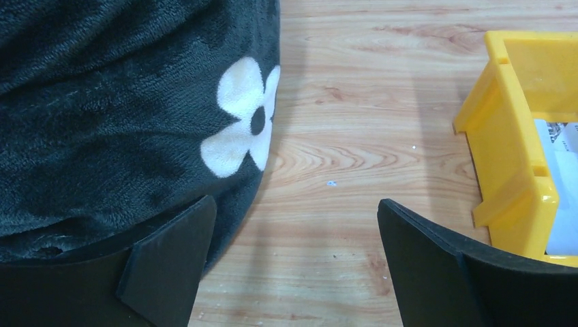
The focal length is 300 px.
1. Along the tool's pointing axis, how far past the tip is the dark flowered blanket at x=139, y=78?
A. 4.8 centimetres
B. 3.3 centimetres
B. 3.3 centimetres
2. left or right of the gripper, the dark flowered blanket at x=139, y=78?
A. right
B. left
B. left
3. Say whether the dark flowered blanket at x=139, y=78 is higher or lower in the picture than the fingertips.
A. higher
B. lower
A. higher
